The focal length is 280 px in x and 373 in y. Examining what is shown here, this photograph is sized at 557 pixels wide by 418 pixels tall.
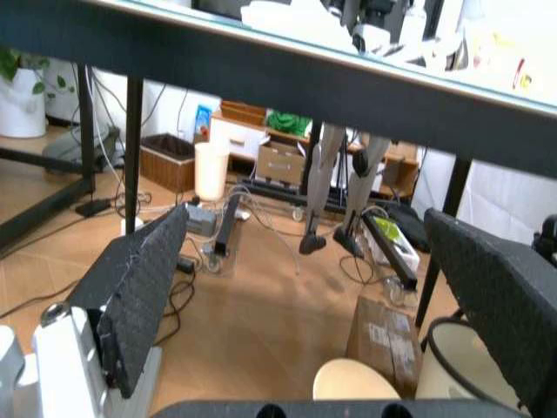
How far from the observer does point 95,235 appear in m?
1.413

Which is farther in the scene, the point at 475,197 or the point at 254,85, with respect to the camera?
the point at 475,197

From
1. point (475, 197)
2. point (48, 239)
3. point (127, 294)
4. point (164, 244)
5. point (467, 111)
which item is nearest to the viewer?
point (127, 294)

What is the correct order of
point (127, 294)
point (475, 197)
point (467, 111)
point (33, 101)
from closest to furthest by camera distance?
1. point (127, 294)
2. point (467, 111)
3. point (475, 197)
4. point (33, 101)

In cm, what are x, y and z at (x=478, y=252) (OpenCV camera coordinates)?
(6.4, 0.9, 8.8)

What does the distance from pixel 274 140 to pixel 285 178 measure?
29.1 centimetres

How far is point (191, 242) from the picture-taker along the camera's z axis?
1.540 meters

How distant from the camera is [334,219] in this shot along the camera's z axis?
2167mm

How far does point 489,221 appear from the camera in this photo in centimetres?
159.9

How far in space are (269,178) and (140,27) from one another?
200.8cm

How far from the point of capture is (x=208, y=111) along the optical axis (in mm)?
2407

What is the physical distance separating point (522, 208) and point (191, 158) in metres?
2.045

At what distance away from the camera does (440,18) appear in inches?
88.28

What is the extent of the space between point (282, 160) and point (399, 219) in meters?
0.963

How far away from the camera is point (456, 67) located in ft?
0.859

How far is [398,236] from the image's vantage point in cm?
202.0

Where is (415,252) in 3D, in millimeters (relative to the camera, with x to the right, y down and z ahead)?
(1000, 208, 2004)

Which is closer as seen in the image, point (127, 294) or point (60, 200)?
point (127, 294)

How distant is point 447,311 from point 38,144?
2954mm

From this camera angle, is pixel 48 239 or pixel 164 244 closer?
pixel 164 244

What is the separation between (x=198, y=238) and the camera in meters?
1.602

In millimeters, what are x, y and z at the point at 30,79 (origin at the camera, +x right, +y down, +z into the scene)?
(-1858, -759, 2112)

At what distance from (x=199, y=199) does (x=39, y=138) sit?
1500 millimetres
